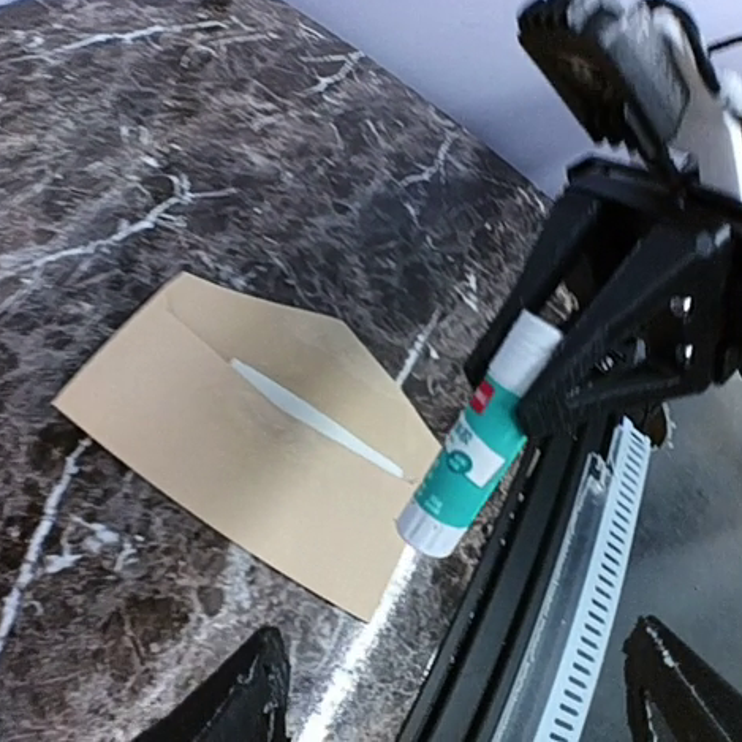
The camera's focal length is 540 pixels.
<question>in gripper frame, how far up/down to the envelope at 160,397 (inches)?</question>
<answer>Go 1.8 inches down.</answer>
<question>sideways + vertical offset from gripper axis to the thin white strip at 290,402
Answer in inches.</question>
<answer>Shift 3.9 inches left and 2.6 inches down.</answer>
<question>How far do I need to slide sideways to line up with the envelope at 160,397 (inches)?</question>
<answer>Should be 6.6 inches left.</answer>
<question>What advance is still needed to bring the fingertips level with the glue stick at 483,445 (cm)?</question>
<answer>Around 8.2 centimetres to go.</answer>
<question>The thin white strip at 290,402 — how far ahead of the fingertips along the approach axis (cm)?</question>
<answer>22.3 centimetres ahead.</answer>
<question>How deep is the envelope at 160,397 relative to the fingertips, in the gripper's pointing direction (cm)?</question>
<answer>18.7 centimetres or so.</answer>
